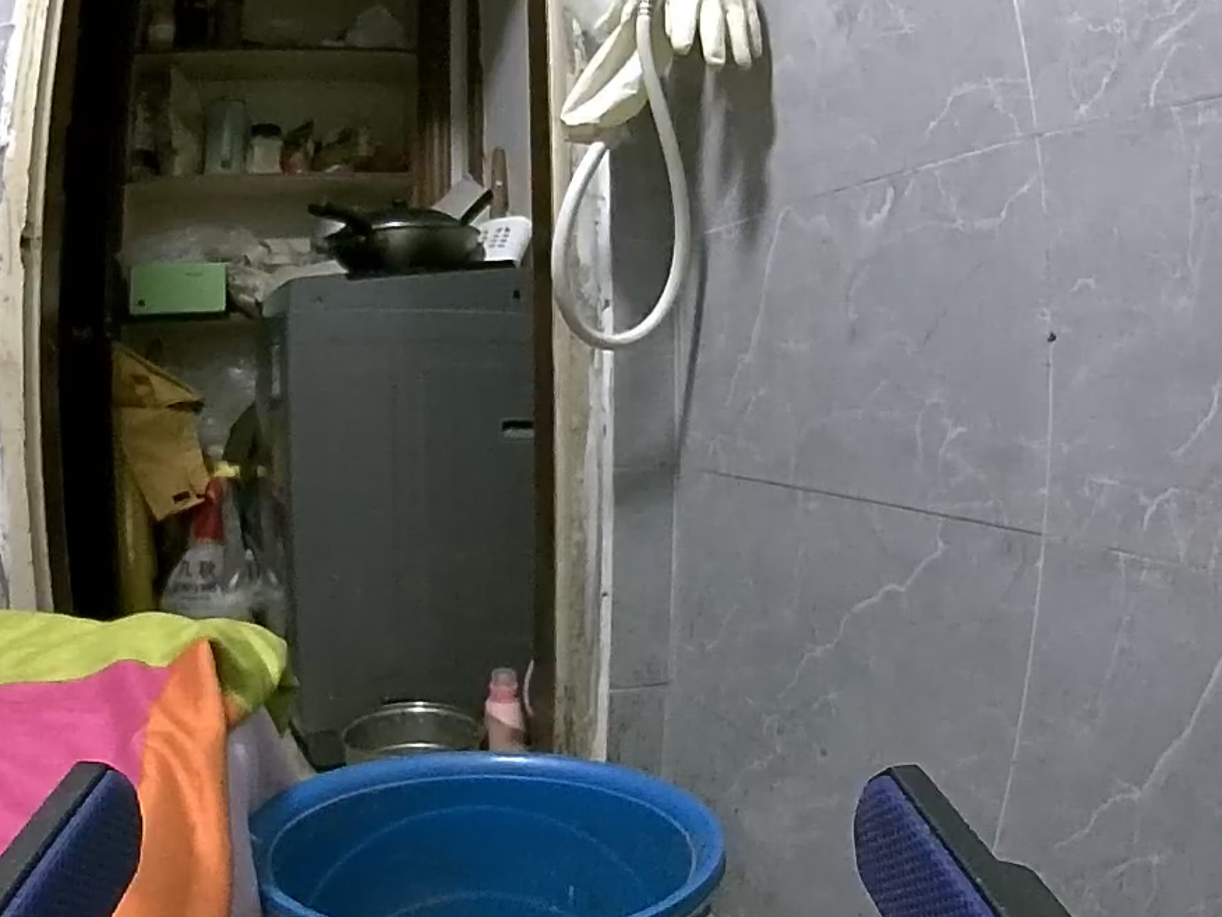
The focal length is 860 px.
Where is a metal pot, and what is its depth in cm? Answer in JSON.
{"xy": [382, 242], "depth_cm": 152.7}
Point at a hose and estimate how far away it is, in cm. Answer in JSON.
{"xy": [646, 2], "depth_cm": 84.3}
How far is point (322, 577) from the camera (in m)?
1.364
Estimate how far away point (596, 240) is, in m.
1.031
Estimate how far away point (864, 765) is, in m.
0.729
